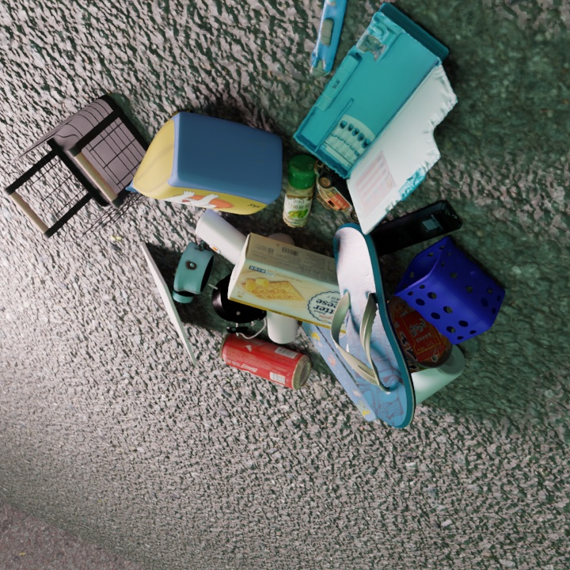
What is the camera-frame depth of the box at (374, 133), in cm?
86.6
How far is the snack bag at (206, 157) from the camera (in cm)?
102.3
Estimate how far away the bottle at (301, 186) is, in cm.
103.1
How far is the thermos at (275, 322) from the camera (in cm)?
119.7
